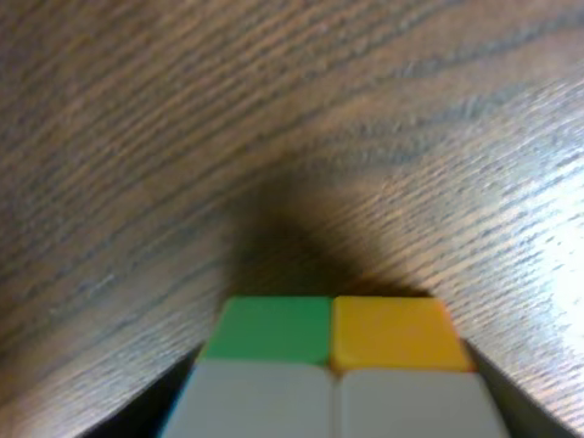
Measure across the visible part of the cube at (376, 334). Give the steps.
Real size ≈ 2.5 cm
Opposite edges: (333, 334), (455, 334)
Apparent size = 455 − 333 = 122 px
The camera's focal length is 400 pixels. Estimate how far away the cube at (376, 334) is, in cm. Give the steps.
Depth = focal length × real size ÷ apparent size = 400 × 2.5 ÷ 122 = 8.2 cm
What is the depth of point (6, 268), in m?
0.10
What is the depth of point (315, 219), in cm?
8.8
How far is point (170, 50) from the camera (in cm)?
7.8
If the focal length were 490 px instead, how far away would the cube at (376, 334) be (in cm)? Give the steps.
Depth = focal length × real size ÷ apparent size = 490 × 2.5 ÷ 122 = 10.0 cm
